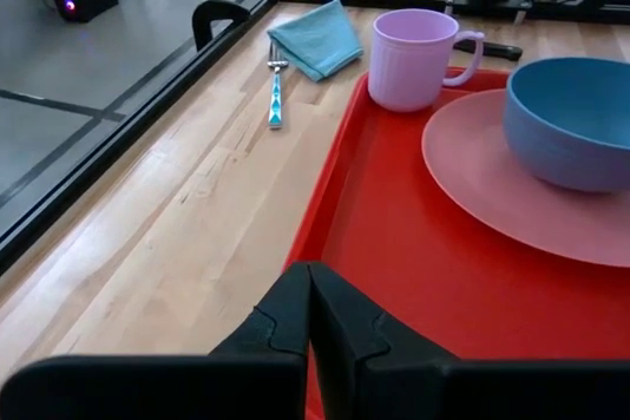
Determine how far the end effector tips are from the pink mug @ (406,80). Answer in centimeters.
37.6 cm
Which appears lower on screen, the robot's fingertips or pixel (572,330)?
pixel (572,330)
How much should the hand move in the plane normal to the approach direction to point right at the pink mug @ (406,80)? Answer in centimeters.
13.2 cm to the right, 5.2 cm up
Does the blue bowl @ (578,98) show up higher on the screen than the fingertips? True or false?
true
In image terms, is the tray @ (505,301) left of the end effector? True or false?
false
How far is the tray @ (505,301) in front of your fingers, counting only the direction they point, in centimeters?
15.1 cm
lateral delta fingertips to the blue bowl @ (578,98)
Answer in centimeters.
30.9 cm to the right
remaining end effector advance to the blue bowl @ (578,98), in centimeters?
32.4 cm
